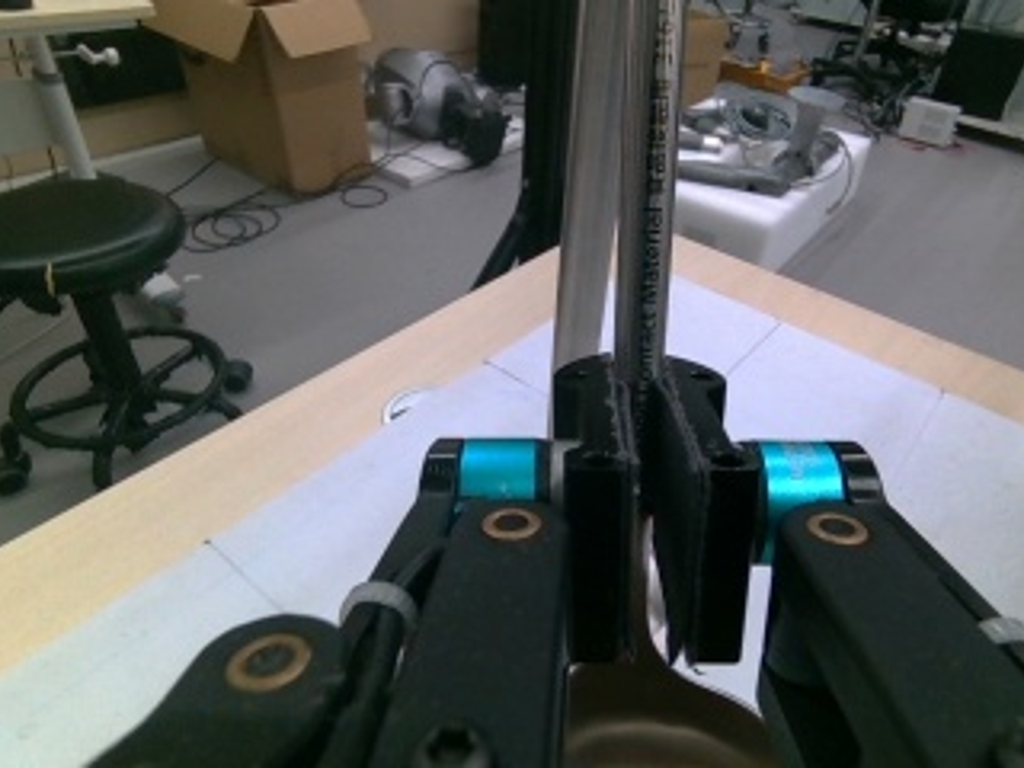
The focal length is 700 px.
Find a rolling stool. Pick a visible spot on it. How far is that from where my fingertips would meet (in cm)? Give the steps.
Where the fingertips would meet: at (625, 430), depth ≈ 11.4 cm
Rolling stool: at (75, 238), depth ≈ 94.6 cm
Forward = object depth - fingertip depth = 94.6 - 11.4 = 83.2 cm
Right of the fingertips ≈ -68.5 cm
Down from the fingertips ≈ -20.8 cm
Straight-line distance = √(forward² + right² + down²) = √(83.2² + (-68.5)² + (-20.8)²) = 109.8 cm
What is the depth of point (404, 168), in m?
2.264
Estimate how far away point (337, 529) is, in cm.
35.5
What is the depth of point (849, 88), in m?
3.482
